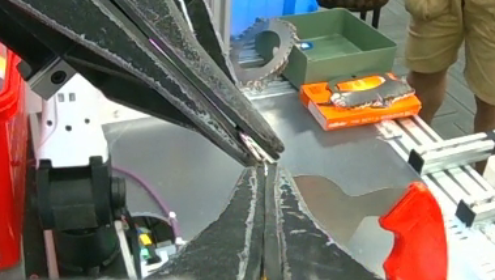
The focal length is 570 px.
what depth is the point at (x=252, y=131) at Roughly 0.164 m.
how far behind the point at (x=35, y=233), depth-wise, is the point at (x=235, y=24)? Depth difference is 0.339 m.
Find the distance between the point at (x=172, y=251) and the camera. 0.677 m or so.
